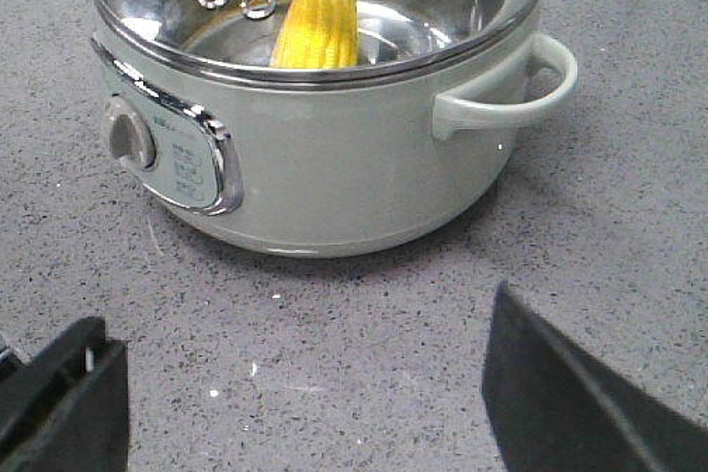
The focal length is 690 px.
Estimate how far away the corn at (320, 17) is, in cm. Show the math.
Physical span ≈ 4.5 cm
Edge pixels: (285, 17), (357, 17)
Apparent span = 357 - 285 = 72 px
Depth = focal length * physical span / apparent span = 690 * 4.5 / 72 = 43.1 cm
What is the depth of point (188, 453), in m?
0.324
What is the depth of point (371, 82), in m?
0.292
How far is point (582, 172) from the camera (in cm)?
44.1
